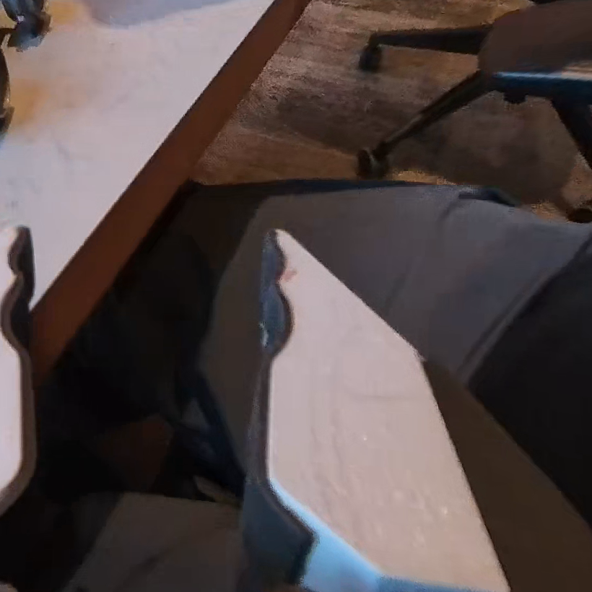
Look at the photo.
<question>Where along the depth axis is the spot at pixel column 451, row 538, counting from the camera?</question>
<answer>Approximately 7.3 cm.</answer>
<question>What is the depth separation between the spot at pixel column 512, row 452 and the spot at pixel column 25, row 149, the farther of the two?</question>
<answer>Approximately 12.3 cm.</answer>
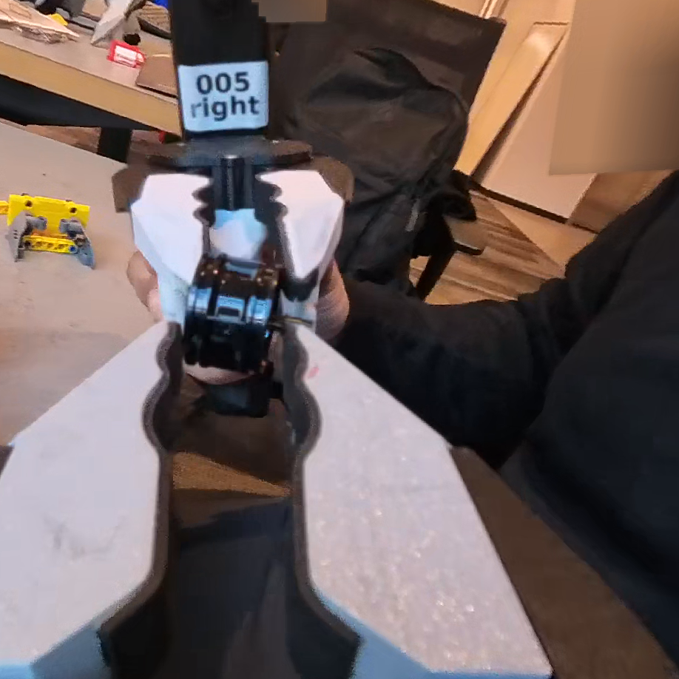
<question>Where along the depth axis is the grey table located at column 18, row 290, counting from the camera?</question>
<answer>Approximately 35.6 cm.</answer>
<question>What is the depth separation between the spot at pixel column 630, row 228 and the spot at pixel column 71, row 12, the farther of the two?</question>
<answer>Approximately 46.5 cm.</answer>
